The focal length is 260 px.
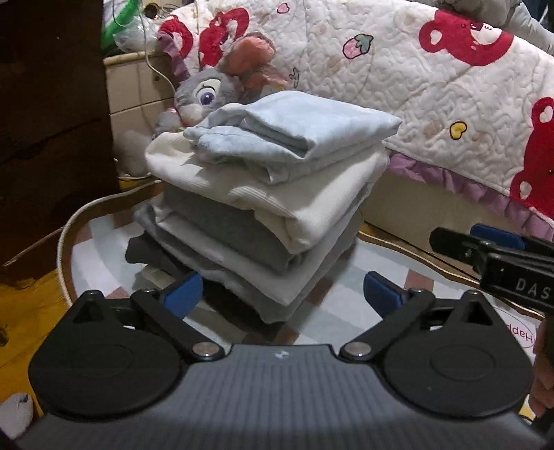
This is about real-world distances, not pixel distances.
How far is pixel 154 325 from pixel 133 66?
31.45 inches

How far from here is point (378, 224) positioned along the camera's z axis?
632mm

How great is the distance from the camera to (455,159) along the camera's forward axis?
43.0 cm

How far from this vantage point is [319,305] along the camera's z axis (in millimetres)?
459

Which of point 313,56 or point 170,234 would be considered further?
point 313,56

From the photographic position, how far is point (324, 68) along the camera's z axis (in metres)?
0.526

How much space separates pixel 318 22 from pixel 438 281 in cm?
68.0

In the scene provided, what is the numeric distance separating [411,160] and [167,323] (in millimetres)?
539

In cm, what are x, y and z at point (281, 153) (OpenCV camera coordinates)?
(0.1, -5.4, 21.9)

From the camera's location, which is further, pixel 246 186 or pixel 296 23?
pixel 296 23

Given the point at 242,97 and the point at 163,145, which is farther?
the point at 242,97

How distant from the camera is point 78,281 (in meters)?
0.381

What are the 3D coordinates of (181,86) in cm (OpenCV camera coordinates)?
(-27.0, -35.4, 60.4)

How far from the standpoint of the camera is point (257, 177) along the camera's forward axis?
24.0 cm

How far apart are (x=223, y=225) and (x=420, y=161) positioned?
0.420m

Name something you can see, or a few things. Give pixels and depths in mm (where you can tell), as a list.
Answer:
- light blue folded garment (294, 132)
- patterned rug (104, 242): 457 mm
- cream folded garment (262, 187): 236 mm

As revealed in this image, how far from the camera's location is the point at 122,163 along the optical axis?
1.744 ft

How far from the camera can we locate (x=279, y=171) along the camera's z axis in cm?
22.8
